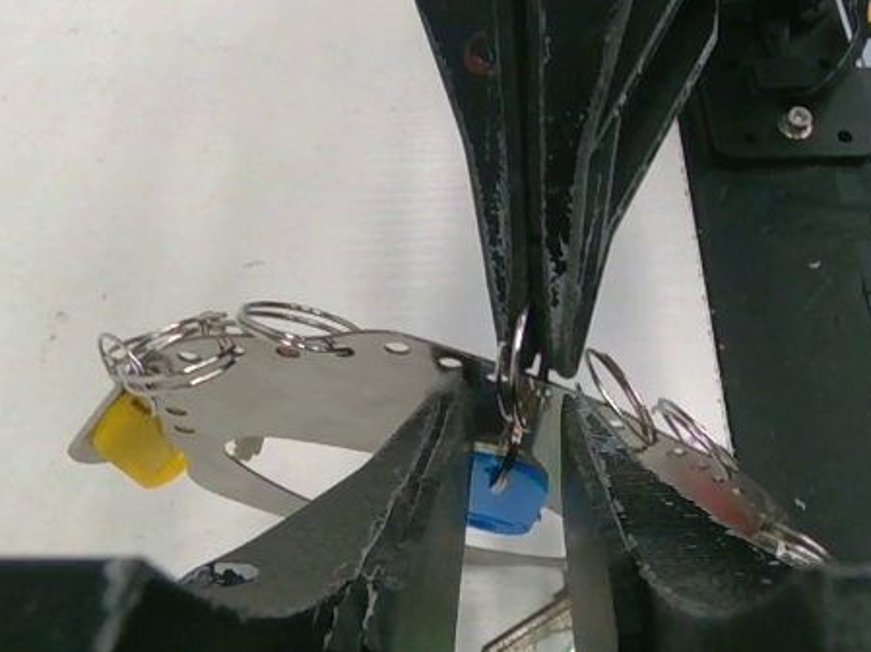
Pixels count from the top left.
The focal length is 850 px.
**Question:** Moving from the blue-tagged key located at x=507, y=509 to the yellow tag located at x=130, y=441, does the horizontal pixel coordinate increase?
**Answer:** no

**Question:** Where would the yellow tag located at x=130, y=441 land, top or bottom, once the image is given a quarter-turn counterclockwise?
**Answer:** bottom

